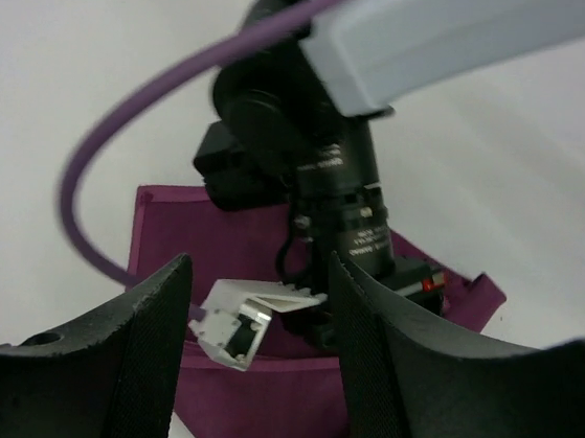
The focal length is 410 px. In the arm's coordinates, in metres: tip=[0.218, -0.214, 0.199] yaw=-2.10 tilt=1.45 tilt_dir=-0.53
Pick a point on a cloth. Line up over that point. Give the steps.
Cloth: pixel (279, 409)
Where the gripper would land: (246, 334)
Gap right in the image ≈ 0.028 m
Gap up in the image ≈ -0.028 m
Image right, in the arm's axes = (cos(yaw), sin(yaw)) = (cos(-2.10), sin(-2.10)) = (-0.505, -0.863)
Image up, in the arm's axes = (-sin(yaw), cos(yaw)) = (0.863, -0.505)
Move = gap right · image right + gap up · image up = 0.028 · (-0.505, -0.863) + (-0.028) · (0.863, -0.505) = (-0.038, -0.010) m
Goal = tip + move = (0.218, -0.214) + (-0.038, -0.010) = (0.180, -0.224) m
Length of the move = √((-0.038)² + (-0.010)²) = 0.039 m
Lined up before the move (within 0.02 m)? 0.039 ≥ 0.02, so no
